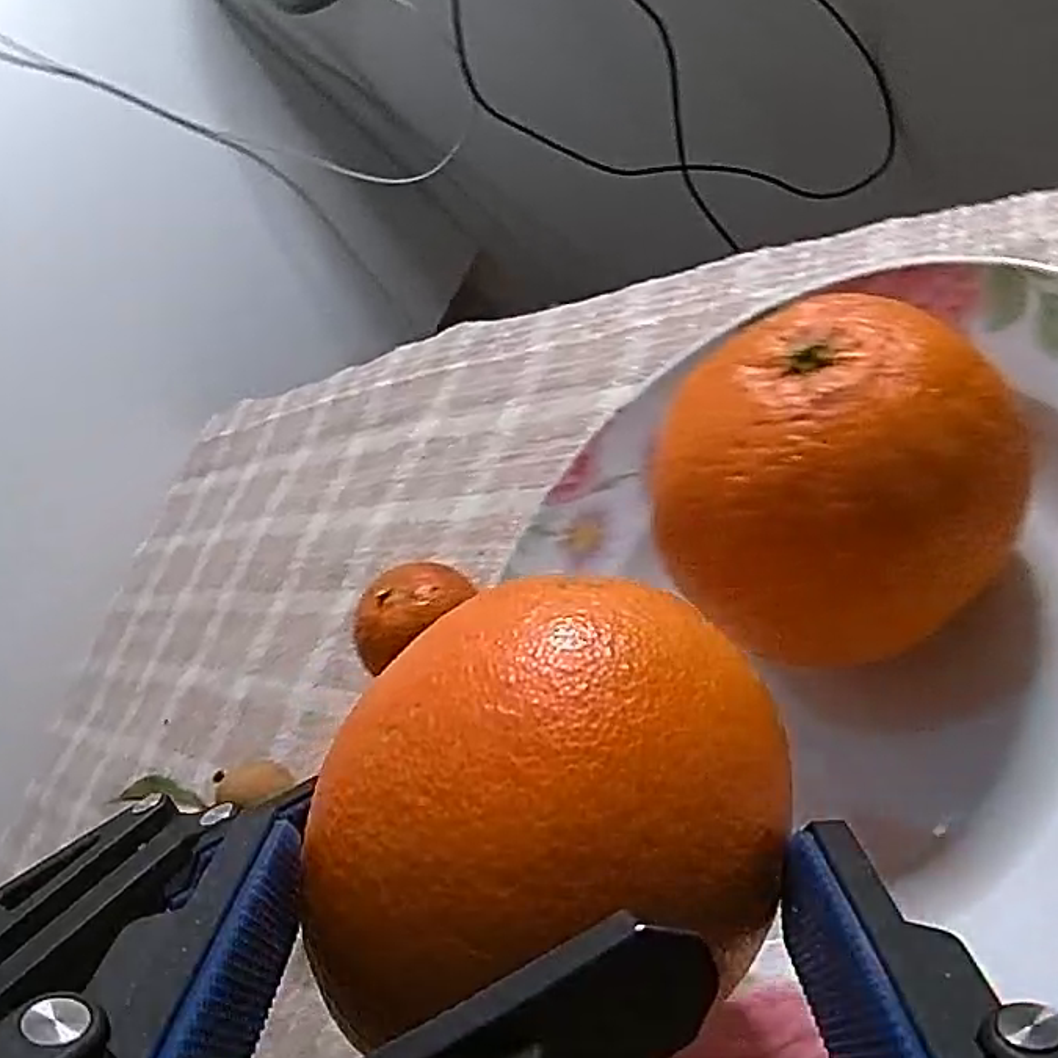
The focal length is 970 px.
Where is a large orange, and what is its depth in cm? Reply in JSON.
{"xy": [572, 754], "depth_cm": 10.5}
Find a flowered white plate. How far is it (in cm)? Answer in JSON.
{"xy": [1052, 775], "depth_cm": 14.9}
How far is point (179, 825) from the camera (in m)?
0.164
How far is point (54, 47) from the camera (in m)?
0.513
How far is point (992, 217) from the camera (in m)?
0.238
